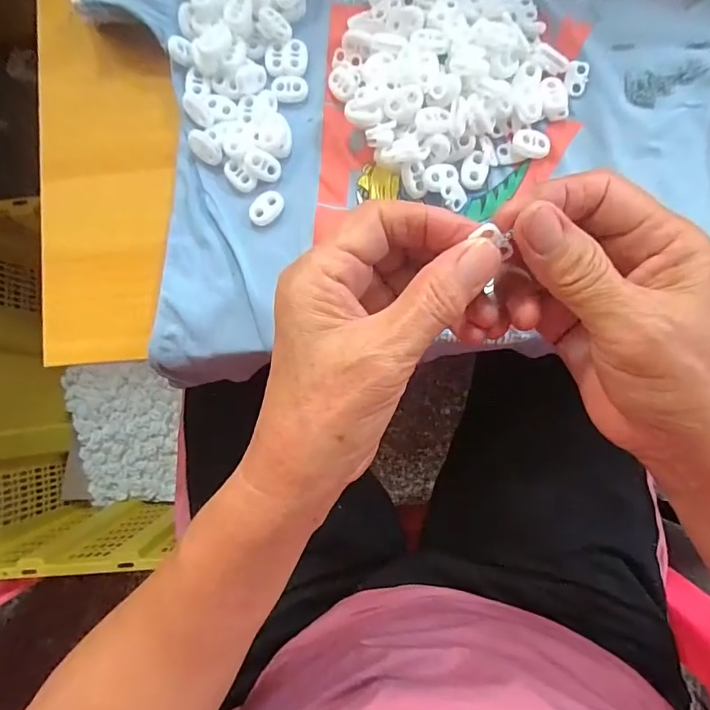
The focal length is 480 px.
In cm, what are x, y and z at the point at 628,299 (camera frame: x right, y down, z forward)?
(9.8, -2.0, 17.1)

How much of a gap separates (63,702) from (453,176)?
1.120ft

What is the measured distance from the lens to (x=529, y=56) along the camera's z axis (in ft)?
0.911

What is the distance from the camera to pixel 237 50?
288mm

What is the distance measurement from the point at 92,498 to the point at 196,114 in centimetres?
73.2

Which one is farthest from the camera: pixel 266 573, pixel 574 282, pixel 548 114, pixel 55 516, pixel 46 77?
pixel 55 516

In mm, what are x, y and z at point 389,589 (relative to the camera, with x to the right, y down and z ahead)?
(27, 185, 374)

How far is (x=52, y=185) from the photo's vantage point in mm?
305

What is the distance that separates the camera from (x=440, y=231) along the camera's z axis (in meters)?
0.188

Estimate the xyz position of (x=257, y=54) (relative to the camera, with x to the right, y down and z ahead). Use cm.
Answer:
(-6.0, -18.6, 29.4)

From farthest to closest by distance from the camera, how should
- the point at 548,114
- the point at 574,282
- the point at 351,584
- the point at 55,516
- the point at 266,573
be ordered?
1. the point at 55,516
2. the point at 351,584
3. the point at 548,114
4. the point at 266,573
5. the point at 574,282

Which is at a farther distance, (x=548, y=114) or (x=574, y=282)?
(x=548, y=114)

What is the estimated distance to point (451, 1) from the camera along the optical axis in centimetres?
27.4

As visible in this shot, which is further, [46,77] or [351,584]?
[351,584]

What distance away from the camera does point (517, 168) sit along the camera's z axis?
0.928 feet

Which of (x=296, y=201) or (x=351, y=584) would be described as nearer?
(x=296, y=201)

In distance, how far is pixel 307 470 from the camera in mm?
178

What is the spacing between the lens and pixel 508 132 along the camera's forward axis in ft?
0.925

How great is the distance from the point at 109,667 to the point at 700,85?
440 millimetres

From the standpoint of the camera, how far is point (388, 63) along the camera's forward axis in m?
0.272

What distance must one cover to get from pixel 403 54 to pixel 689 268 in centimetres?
19.4

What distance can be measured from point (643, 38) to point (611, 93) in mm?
40

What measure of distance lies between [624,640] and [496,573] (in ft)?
0.322
